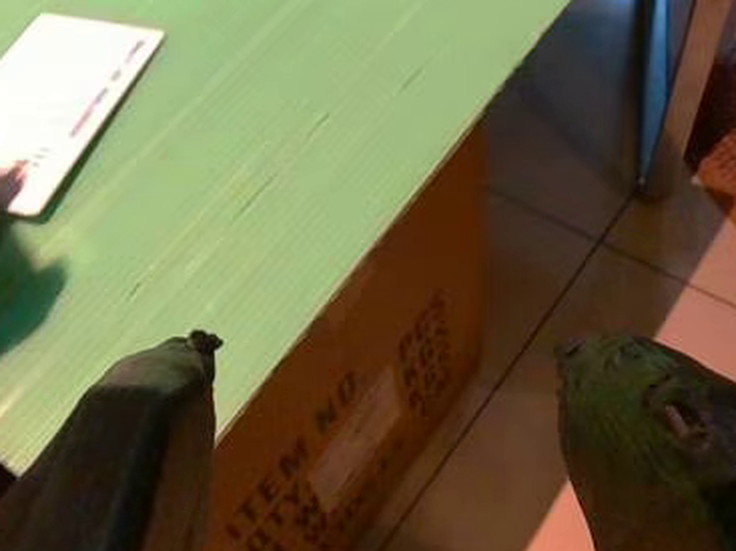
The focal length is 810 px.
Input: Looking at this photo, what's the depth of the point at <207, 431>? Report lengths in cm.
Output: 8.7
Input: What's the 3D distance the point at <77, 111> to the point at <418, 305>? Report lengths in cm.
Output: 35.4
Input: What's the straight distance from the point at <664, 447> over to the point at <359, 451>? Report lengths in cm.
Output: 55.8
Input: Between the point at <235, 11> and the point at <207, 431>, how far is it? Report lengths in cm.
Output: 21.0
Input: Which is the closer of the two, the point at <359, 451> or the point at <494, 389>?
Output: point at <359, 451>
